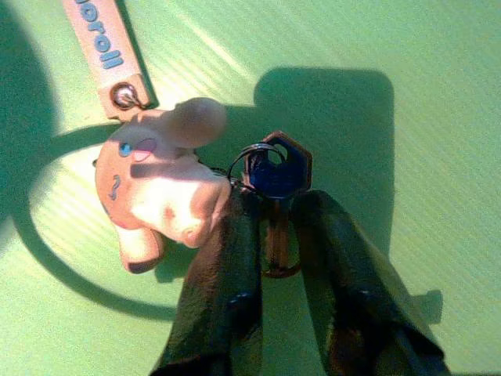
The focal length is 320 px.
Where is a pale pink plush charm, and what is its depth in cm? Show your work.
Position in the image: (155, 188)
Opposite edges: (146, 110), (195, 247)
Size in the image = √((195 − 146)² + (247 − 110)²) = 145 px
True size ≈ 4.2 cm
Depth = focal length × true size ÷ size in the image = 320 × 4.2 ÷ 145 = 9.3 cm
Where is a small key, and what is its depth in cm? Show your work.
Position in the image: (279, 182)
Opposite edges: (272, 276), (279, 131)
Size in the image = √((279 − 272)² + (276 − 131)²) = 145 px
True size ≈ 4.8 cm
Depth = focal length × true size ÷ size in the image = 320 × 4.8 ÷ 145 = 10.6 cm
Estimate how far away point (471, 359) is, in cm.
12.8
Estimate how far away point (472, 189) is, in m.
0.116
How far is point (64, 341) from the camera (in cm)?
11.6
